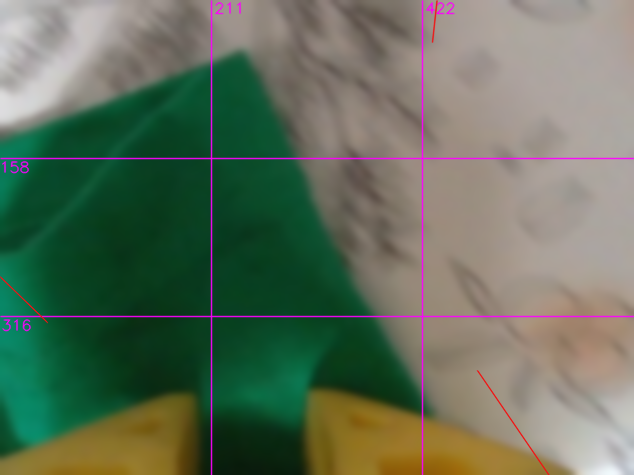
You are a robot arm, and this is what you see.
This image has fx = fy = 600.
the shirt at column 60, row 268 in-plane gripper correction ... Left by 30 mm; up by 21 mm
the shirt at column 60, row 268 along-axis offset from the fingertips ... 10 mm
